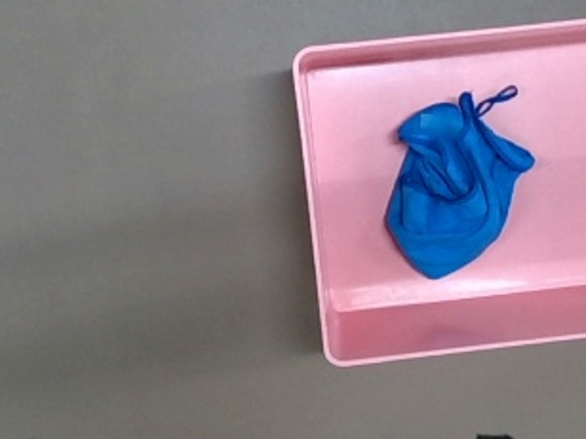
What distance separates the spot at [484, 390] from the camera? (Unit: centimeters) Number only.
66.8

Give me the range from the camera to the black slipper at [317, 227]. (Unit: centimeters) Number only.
not visible

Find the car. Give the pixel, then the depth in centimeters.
car not found

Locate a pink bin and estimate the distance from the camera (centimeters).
[510, 333], 57.9 cm

